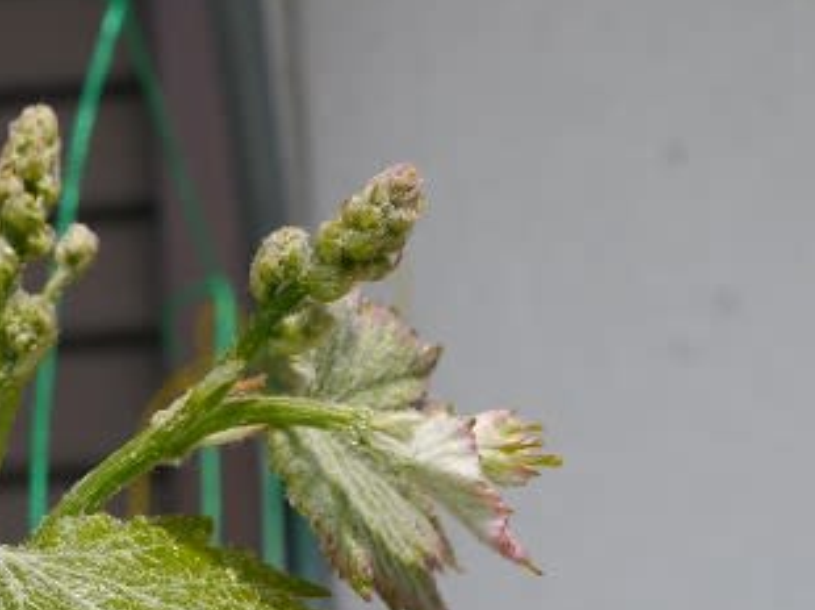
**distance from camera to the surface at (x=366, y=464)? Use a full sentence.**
The estimated depth of the surface at (x=366, y=464) from the camera is 0.254 m.

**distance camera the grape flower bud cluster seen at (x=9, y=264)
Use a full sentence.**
The camera is separated from the grape flower bud cluster seen at (x=9, y=264) by 0.244 m.

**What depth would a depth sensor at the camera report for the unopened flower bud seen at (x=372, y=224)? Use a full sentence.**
From the lens, the unopened flower bud seen at (x=372, y=224) is about 0.233 m away.

